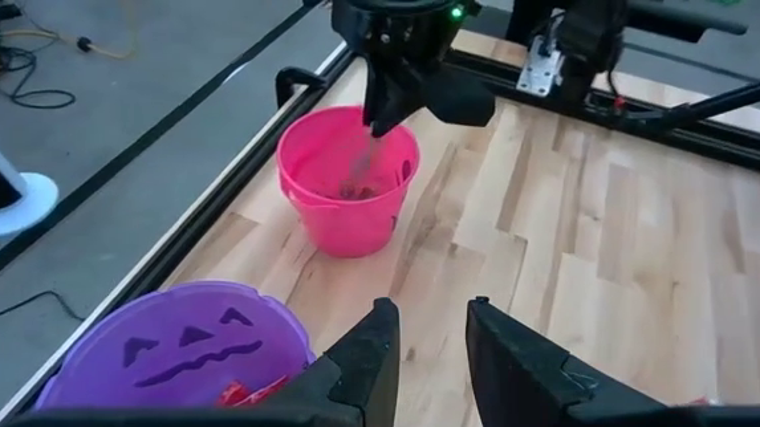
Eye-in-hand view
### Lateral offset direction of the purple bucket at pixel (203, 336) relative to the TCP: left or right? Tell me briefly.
Left, as far as I can tell.

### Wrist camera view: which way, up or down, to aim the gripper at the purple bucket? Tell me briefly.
Down.

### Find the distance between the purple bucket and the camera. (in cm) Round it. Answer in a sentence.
It's about 36 cm away.

